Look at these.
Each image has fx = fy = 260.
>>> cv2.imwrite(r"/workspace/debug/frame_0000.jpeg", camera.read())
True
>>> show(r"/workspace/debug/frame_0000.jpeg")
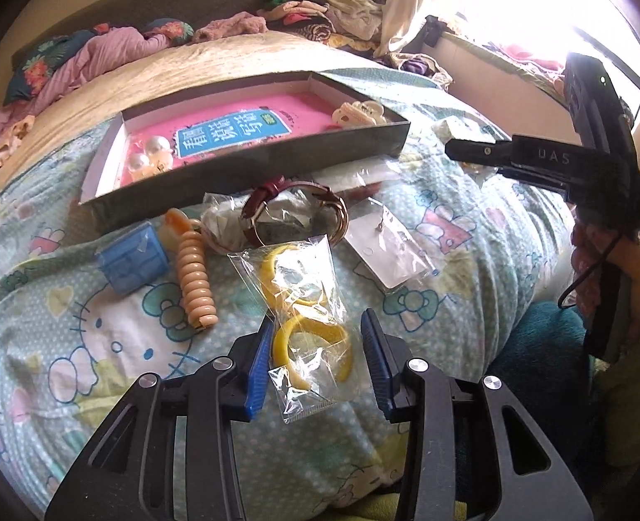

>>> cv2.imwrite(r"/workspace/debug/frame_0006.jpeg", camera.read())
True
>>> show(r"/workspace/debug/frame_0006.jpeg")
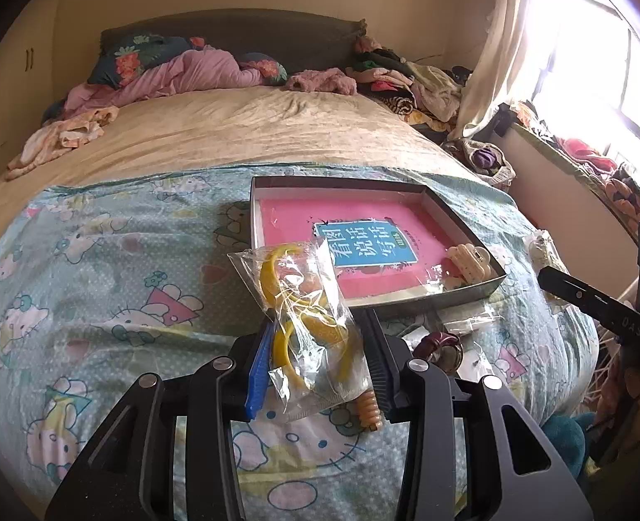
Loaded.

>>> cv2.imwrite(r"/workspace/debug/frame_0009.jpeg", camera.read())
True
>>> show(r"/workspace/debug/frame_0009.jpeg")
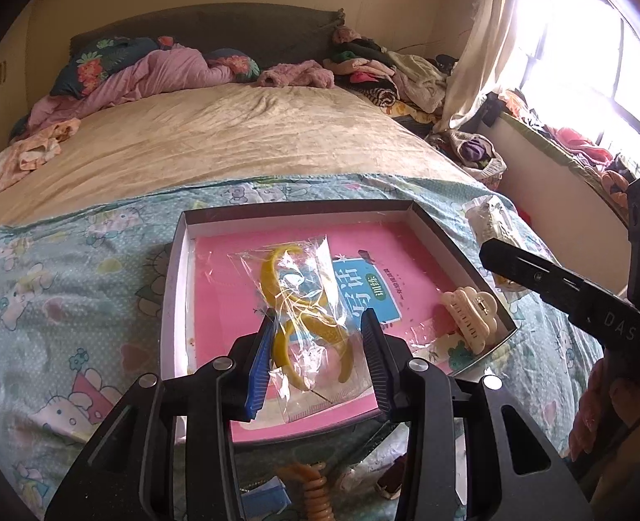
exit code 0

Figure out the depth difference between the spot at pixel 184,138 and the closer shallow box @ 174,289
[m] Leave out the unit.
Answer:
0.284
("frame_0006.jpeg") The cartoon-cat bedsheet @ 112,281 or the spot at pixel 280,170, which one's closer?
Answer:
cartoon-cat bedsheet @ 112,281
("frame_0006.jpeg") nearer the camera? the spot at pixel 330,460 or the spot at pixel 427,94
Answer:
spot at pixel 330,460
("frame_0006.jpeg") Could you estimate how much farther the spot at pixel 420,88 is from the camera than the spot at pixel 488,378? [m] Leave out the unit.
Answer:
1.319
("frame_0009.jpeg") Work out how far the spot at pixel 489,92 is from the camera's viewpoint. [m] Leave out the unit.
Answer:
1.250
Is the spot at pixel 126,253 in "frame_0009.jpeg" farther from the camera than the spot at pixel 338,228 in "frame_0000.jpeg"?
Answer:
yes
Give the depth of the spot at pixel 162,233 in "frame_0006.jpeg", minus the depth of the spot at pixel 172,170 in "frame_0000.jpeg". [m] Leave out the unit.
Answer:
0.128
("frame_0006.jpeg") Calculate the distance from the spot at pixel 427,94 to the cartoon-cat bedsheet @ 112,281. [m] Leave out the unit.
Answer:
1.904
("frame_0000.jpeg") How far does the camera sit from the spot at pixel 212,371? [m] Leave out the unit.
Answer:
0.070
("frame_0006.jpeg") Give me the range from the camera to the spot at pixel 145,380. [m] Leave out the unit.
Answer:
0.062
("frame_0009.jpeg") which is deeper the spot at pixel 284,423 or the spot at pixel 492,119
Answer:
spot at pixel 492,119
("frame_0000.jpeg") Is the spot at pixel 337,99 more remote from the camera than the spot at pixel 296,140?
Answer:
yes
